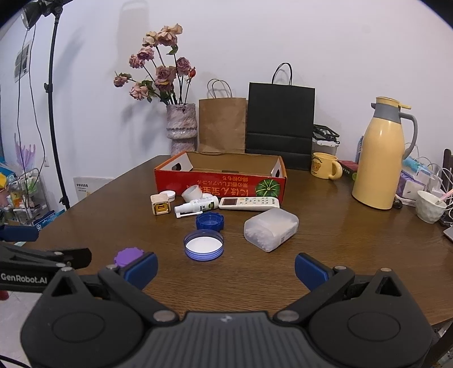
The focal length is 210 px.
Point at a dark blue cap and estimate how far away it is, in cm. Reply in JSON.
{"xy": [209, 220], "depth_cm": 41.0}
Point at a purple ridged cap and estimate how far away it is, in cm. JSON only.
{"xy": [126, 256], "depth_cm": 29.3}
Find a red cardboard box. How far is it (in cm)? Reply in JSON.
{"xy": [220, 175], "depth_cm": 48.2}
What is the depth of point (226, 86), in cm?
79.3
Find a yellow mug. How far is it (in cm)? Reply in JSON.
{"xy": [326, 166], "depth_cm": 67.1}
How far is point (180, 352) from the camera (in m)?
0.04
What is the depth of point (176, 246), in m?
0.35
